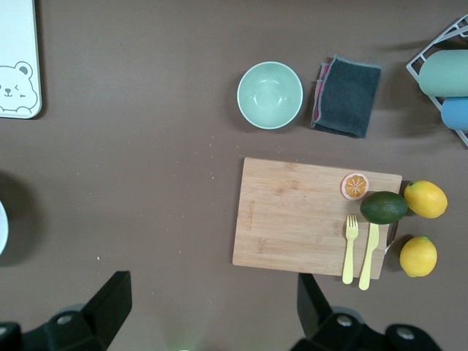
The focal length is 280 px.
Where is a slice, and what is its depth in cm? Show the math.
Location: (355, 184)
Edges: (341, 186), (368, 186)
Apparent size = 368 - 341 = 27 px
Physical size ≈ 5.7 cm
Depth = focal length × physical size / apparent size = 280 × 5.7 / 27 = 59.1 cm
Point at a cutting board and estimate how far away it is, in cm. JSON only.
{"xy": [295, 208], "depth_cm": 59.7}
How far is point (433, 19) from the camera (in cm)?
54.0
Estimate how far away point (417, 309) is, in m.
0.654
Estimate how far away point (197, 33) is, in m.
0.549
